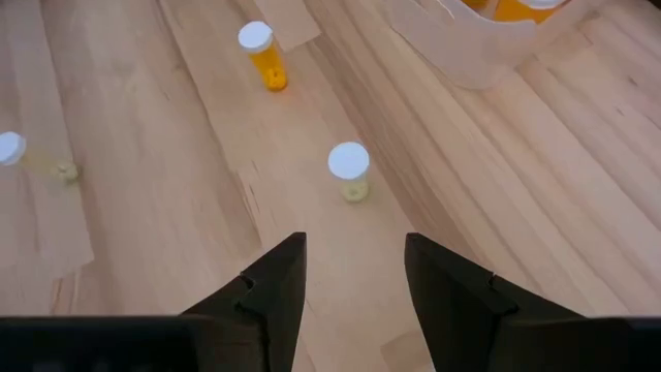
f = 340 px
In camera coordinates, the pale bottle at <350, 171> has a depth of 0.208 metres.
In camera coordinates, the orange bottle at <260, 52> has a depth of 0.262 metres.
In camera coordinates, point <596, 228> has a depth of 0.232 metres.
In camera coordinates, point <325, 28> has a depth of 0.329 metres.
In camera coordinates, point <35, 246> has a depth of 0.295 metres.
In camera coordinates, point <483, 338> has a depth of 0.064 metres.
